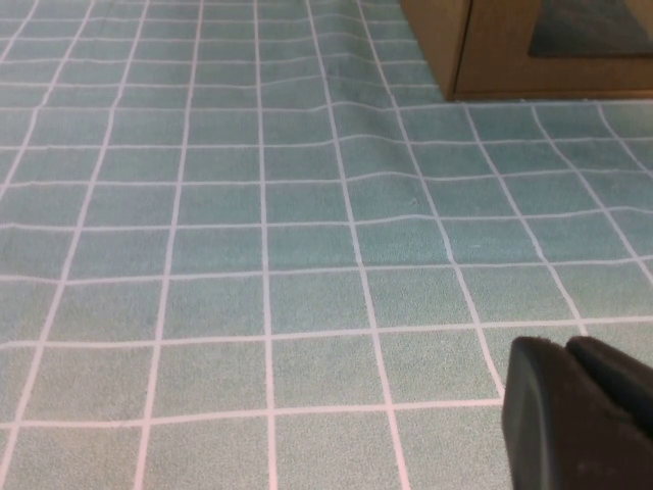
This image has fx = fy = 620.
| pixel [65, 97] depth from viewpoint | 39.9 centimetres |
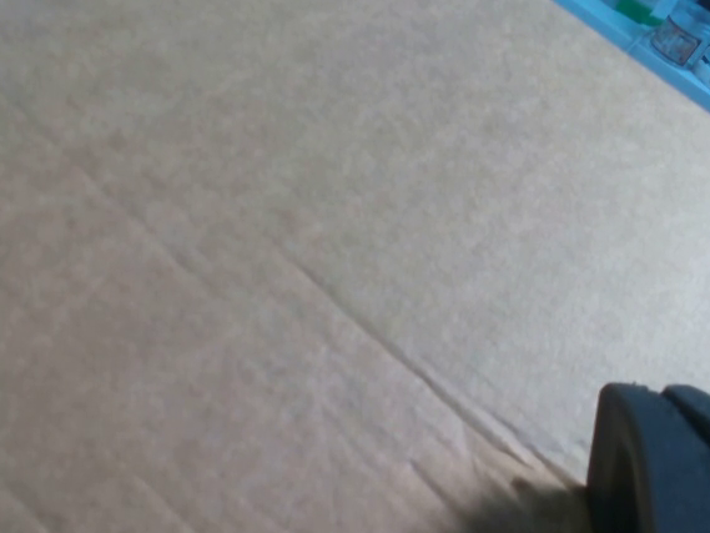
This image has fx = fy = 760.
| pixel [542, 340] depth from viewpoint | 19.8 centimetres |
